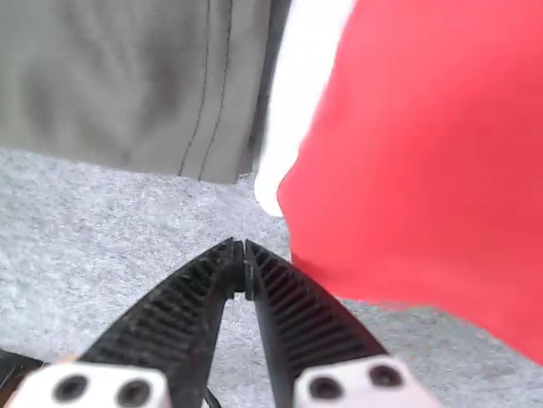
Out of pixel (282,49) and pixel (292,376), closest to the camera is pixel (292,376).
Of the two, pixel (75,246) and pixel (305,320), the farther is pixel (75,246).
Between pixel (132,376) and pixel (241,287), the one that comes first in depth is pixel (132,376).
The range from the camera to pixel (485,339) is 0.208 metres.
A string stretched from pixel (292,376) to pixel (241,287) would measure 0.051 metres.
